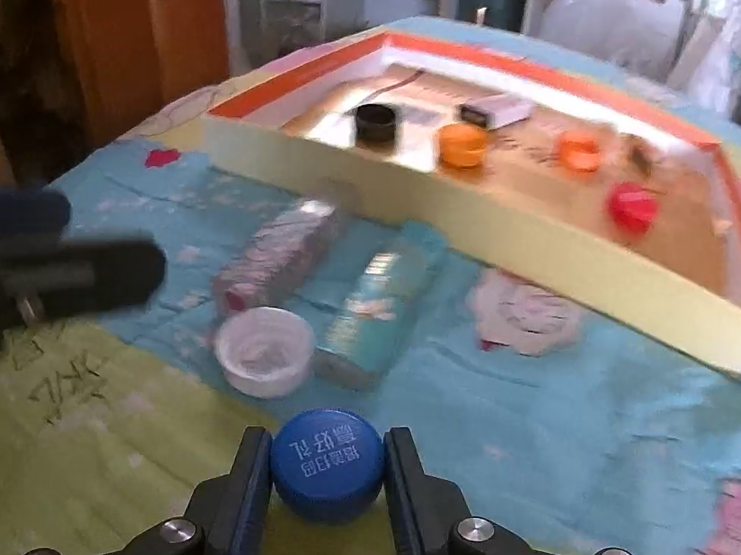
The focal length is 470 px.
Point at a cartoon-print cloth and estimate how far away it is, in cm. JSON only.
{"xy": [568, 423], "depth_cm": 13.9}
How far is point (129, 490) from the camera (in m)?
0.125
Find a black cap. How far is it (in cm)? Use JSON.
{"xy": [376, 121], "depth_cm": 26.4}
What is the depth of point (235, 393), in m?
0.150
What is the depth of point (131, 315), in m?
0.172
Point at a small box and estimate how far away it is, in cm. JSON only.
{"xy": [496, 110], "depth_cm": 26.0}
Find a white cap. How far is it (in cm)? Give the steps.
Location: (265, 349)
Edge pixels: (214, 353), (314, 353)
Size in the image = 314 - 214 = 100 px
True size ≈ 3.2 cm
Distance from the camera = focal length × true size / size in the image = 470 × 3.2 / 100 = 15.0 cm
